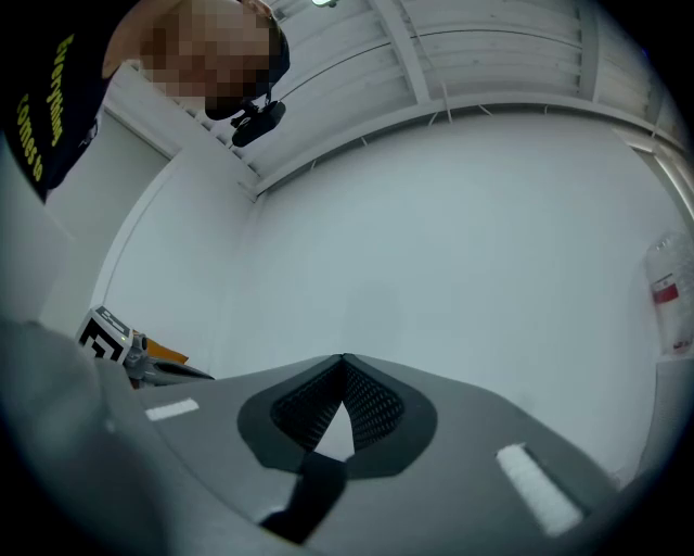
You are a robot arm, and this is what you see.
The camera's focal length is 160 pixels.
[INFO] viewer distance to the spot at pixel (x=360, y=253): 0.793 m.
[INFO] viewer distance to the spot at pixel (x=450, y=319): 0.505 m.
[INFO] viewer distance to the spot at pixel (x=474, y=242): 0.551 m.
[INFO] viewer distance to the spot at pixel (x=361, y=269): 0.755 m.
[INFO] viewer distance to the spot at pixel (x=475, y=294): 0.490 m.
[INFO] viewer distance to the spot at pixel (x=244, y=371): 0.867 m.
